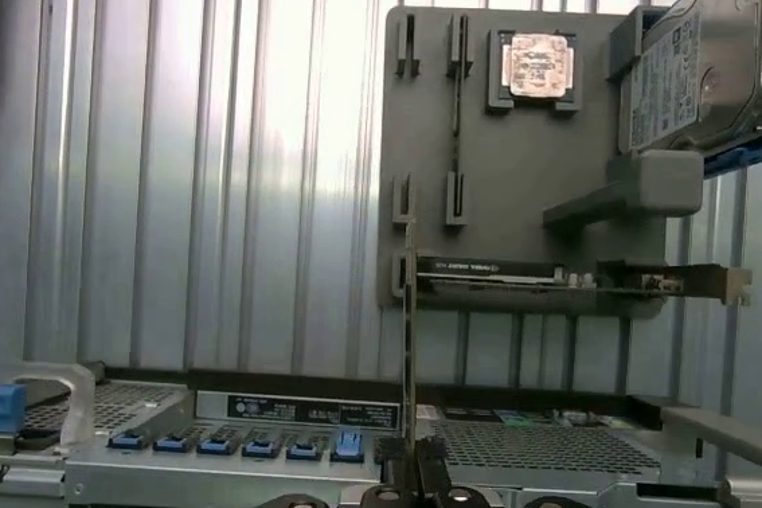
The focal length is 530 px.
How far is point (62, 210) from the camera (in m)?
0.382
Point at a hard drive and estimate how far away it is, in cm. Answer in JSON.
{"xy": [700, 86], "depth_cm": 27.8}
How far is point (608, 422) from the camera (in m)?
0.348
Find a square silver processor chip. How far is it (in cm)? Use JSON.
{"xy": [539, 62], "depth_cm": 36.3}
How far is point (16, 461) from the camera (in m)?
0.219
